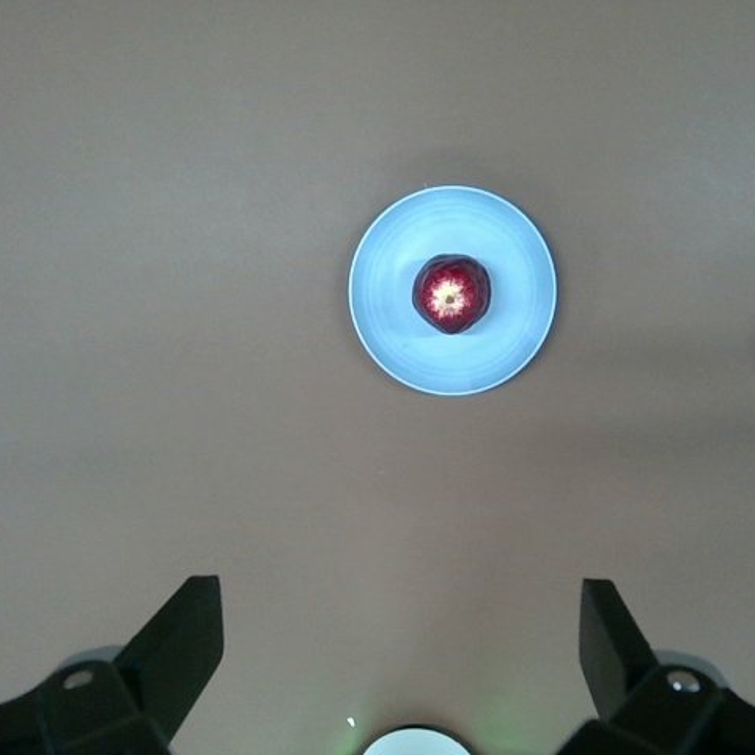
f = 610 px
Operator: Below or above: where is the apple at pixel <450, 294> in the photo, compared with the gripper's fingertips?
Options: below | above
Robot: above
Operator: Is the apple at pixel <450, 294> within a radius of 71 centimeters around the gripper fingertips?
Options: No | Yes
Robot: Yes
